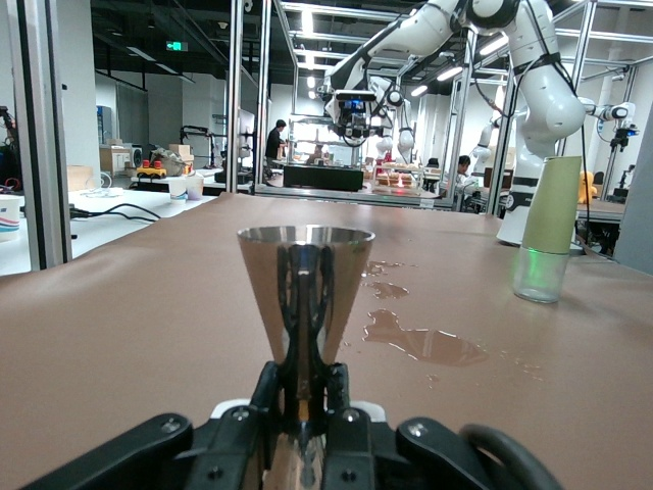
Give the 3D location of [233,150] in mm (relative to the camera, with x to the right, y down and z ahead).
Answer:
(-411, -421, 1683)

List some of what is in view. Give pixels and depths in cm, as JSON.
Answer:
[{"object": "cup", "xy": [304, 291], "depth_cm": 11.7}, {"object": "bottle", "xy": [550, 230], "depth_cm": 61.7}]

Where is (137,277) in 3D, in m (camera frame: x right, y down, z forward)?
(-0.294, 0.042, 0.602)

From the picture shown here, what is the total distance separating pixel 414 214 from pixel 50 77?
127.7 cm

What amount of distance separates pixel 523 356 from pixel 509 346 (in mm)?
25

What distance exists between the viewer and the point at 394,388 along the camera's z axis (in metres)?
0.365

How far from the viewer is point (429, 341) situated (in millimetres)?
469

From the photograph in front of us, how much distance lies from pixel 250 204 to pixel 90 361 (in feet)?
3.768

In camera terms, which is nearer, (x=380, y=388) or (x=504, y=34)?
(x=380, y=388)

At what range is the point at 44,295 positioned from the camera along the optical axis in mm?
500

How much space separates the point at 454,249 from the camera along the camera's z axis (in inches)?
38.82

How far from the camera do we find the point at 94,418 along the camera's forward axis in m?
0.292

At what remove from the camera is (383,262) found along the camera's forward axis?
0.808m

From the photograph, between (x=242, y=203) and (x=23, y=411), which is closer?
(x=23, y=411)

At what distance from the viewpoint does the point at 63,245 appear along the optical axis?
1.918 feet

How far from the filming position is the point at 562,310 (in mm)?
604

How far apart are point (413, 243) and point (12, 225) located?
2.932 feet

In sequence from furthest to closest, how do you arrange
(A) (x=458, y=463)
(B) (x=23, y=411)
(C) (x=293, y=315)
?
(B) (x=23, y=411), (C) (x=293, y=315), (A) (x=458, y=463)
